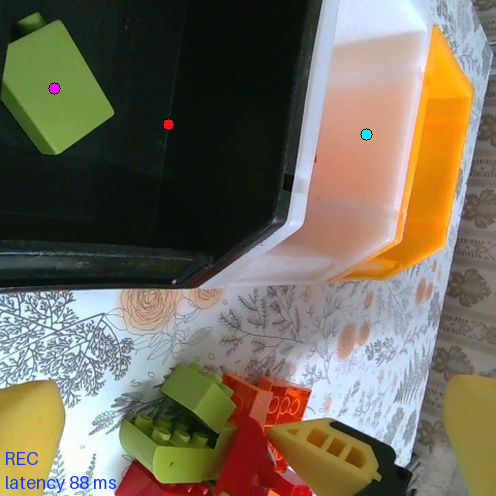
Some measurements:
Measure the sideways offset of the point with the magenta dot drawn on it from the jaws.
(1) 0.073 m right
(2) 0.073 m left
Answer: (2) 0.073 m left
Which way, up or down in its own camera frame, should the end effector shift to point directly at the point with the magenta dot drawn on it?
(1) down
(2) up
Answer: (2) up
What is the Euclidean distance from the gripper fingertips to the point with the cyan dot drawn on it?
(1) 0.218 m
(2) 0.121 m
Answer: (1) 0.218 m
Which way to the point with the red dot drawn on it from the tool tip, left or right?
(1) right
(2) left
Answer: (2) left
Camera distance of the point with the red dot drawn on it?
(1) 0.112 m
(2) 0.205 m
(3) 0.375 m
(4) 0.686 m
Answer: (2) 0.205 m
